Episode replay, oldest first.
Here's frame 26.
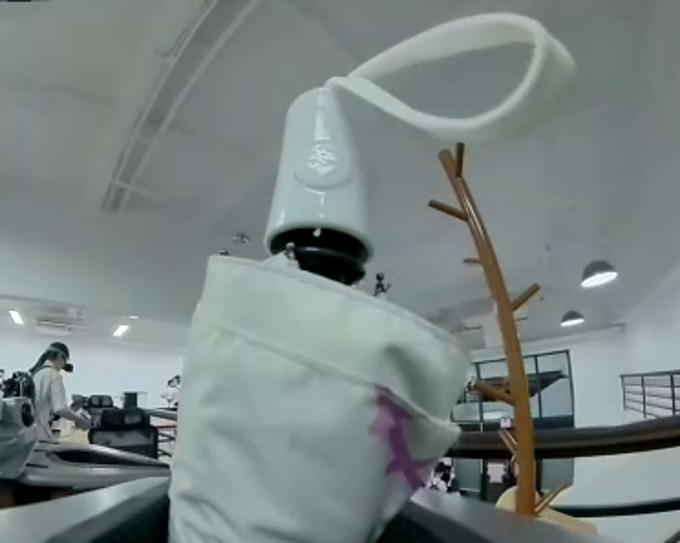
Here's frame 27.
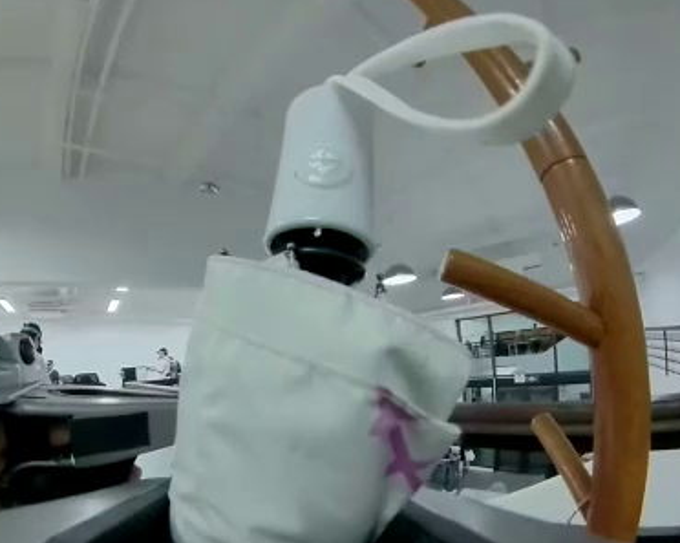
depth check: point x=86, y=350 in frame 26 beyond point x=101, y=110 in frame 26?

yes

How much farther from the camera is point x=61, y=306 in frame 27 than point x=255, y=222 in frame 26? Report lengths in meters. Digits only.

0.97

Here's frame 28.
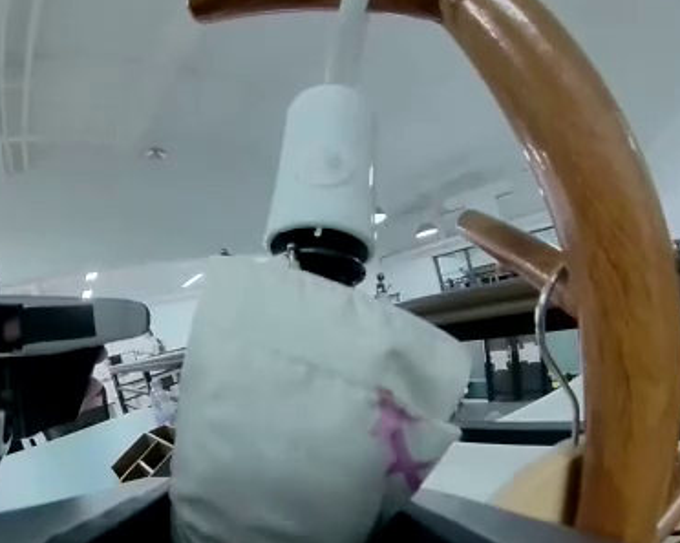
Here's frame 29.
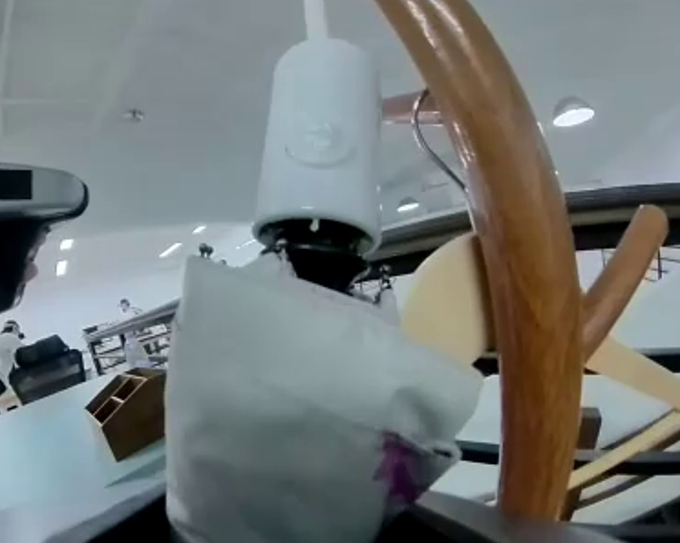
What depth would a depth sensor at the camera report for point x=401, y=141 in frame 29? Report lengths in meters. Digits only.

5.32

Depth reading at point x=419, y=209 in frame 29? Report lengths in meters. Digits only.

6.58

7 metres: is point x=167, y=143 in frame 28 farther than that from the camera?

no

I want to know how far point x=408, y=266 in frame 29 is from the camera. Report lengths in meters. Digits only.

0.48

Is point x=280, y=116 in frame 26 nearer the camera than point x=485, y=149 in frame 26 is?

yes

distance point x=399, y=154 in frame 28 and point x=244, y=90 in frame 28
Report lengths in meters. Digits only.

2.79

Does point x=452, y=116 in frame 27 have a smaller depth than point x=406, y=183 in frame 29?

yes

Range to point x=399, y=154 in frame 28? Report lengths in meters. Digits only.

4.80

